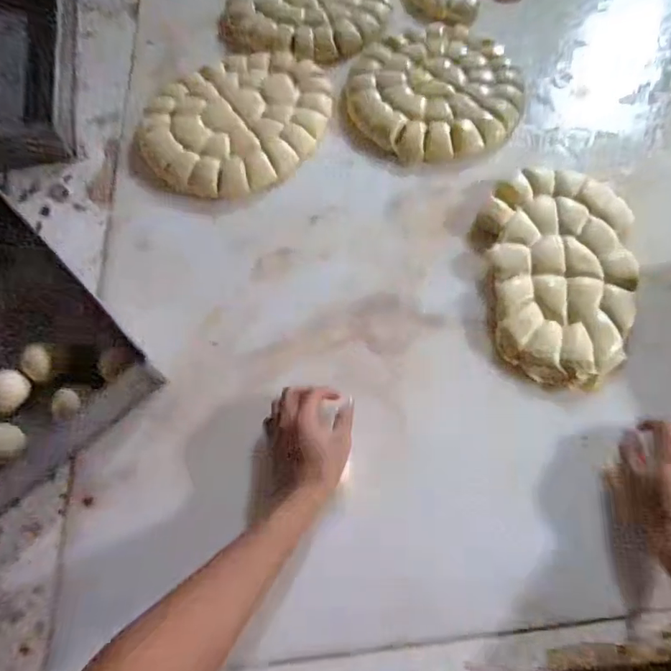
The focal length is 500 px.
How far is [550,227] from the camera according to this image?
61.6cm

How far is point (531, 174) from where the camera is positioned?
65.8cm

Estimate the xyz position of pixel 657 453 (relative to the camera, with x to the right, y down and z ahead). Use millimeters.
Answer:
(320, 117, 459)

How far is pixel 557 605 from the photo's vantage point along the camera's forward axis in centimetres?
46.3

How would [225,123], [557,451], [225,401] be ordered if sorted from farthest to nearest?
[225,123] → [225,401] → [557,451]

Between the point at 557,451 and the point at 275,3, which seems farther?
the point at 275,3

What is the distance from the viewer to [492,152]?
690 mm

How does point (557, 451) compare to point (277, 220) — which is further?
point (277, 220)

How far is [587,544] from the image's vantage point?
47.4 centimetres

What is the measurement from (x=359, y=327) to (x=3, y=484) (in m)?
0.415

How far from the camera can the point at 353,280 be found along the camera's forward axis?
0.623m

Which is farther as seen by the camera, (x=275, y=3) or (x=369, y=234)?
(x=275, y=3)

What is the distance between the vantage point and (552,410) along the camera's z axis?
0.531 metres

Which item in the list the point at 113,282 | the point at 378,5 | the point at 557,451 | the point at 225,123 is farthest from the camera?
the point at 378,5

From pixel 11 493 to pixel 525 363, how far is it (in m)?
0.572

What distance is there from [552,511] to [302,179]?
0.527 metres

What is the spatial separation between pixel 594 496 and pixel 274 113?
0.663 meters

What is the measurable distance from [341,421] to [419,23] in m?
0.658

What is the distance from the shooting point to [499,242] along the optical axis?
0.616 metres

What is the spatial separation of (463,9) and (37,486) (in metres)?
0.925

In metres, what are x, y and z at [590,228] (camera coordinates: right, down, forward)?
(0.324, -0.135, 0.605)

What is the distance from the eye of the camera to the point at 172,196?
2.340 feet

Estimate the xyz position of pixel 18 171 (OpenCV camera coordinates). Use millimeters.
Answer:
(-460, -240, 804)
